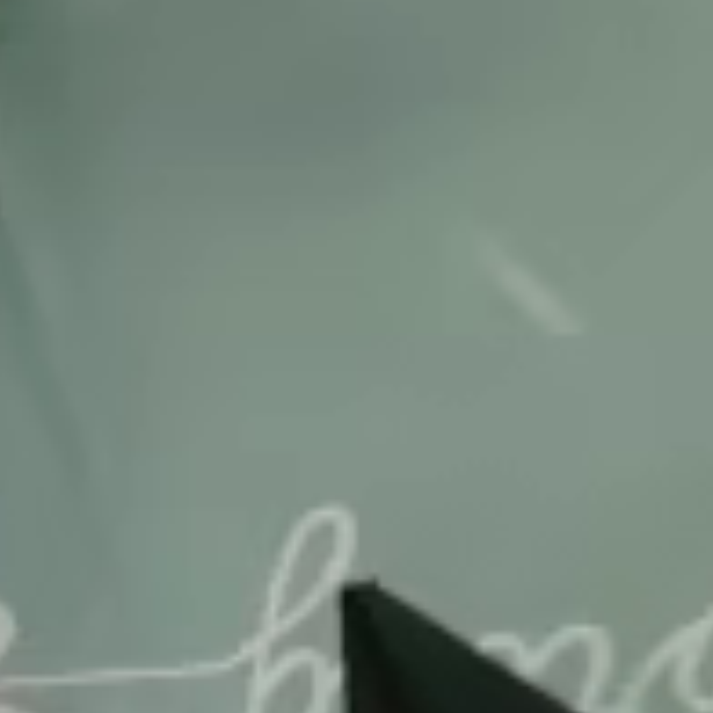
Pixel <170, 396> appears at a camera distance of 248 millimeters.
The picture puts pixel <440, 411> at a depth of 234 millimeters.
Seen from the camera, pixel <651, 214> lies at a depth of 216 millimeters.
The distance from the camera to pixel <251, 301> comes out to 238 millimeters.
Pixel <221, 461> lies at roughly 249 millimeters from the camera.
Pixel <229, 105> lies at roughly 231 millimeters from the camera.
Pixel <396, 170> is at a depth of 226 millimeters.
